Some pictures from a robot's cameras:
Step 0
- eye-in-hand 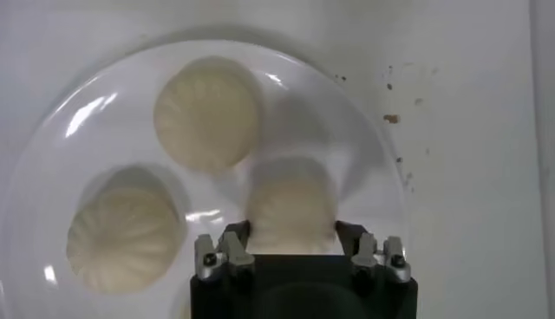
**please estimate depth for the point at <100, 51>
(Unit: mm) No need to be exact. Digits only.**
231

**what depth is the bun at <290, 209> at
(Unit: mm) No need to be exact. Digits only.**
236

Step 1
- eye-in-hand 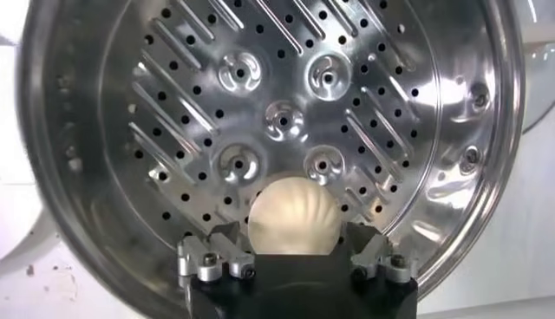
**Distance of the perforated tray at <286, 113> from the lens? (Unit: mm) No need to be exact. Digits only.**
230

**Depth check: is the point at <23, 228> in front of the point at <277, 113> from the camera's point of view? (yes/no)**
No

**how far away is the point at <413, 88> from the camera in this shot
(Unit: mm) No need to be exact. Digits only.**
246

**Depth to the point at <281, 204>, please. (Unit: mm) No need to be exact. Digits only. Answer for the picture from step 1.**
239

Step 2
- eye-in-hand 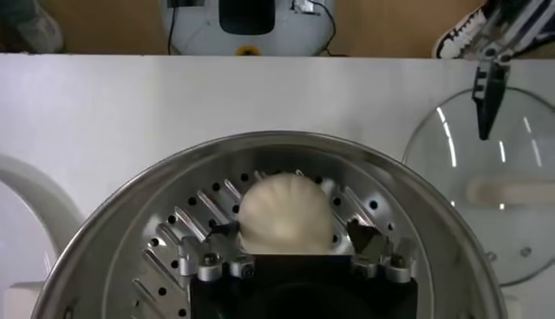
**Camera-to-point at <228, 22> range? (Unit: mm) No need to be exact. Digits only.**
837

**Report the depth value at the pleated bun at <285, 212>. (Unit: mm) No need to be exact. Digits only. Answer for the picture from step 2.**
234

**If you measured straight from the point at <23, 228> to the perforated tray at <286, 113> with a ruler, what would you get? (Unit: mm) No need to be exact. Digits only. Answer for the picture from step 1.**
341

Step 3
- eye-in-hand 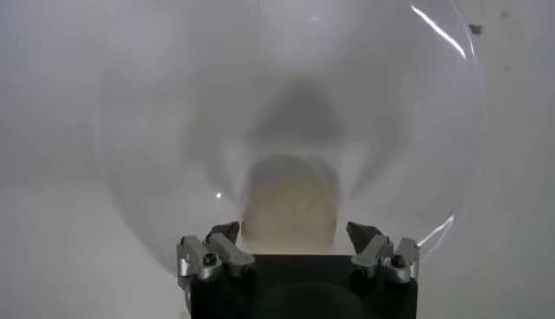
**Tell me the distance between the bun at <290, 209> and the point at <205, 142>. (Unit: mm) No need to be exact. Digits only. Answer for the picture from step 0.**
88

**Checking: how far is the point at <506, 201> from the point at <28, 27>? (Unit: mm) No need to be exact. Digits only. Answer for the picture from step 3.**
444

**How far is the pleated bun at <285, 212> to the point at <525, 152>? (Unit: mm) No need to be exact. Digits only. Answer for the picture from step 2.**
399

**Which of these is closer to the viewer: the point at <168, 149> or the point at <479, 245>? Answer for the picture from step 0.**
point at <168, 149>

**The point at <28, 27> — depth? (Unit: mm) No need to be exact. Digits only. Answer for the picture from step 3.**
226

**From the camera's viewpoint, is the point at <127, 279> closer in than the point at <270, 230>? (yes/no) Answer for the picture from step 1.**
Yes

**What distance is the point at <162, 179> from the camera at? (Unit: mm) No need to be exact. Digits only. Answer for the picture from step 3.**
240

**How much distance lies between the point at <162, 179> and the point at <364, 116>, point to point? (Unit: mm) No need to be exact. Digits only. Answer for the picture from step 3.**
182

